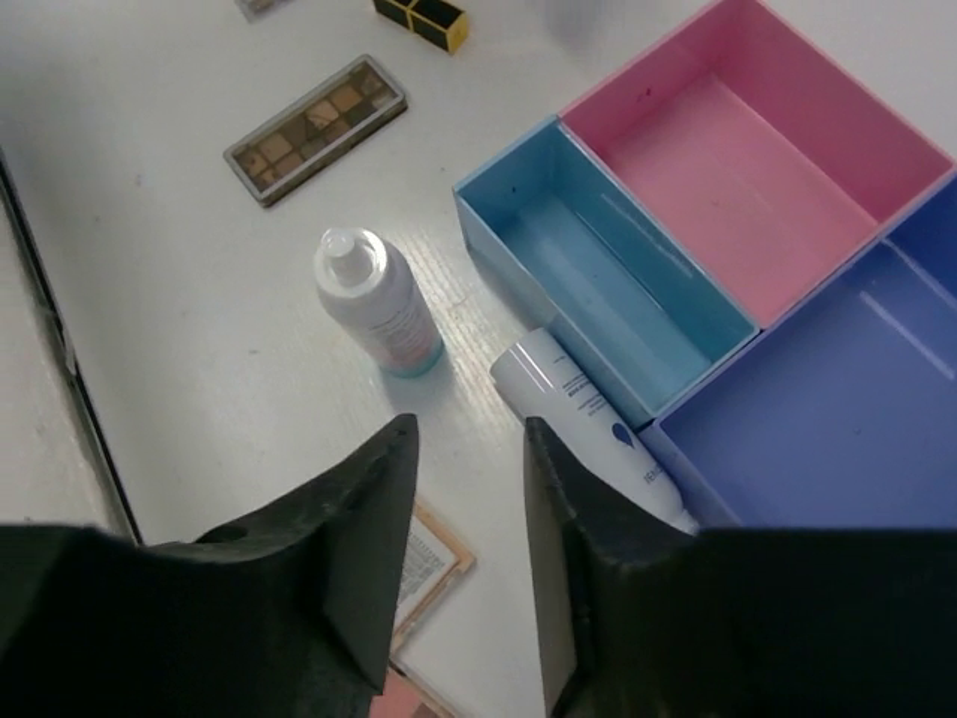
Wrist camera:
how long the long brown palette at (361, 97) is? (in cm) 13.0 cm
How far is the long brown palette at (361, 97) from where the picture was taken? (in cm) 42.6 cm
